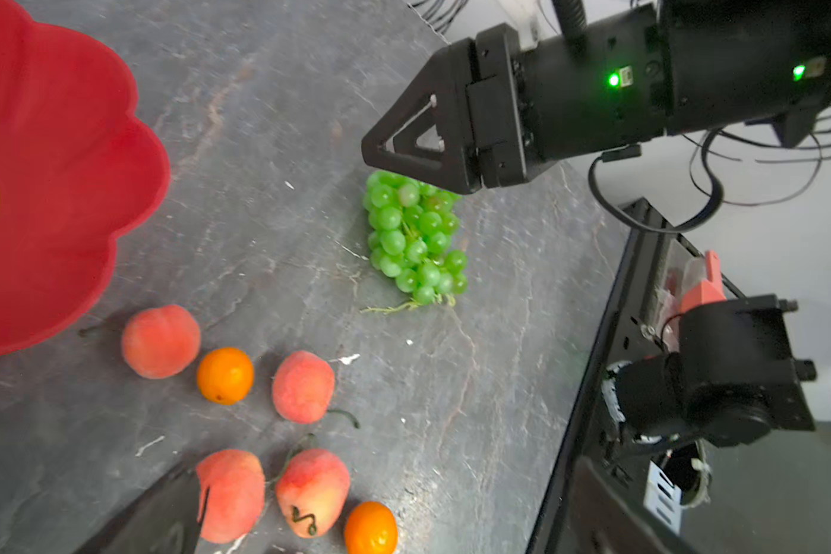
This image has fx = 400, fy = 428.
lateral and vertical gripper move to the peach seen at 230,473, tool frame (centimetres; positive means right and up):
-8.4, -11.0
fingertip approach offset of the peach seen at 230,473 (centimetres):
7.9
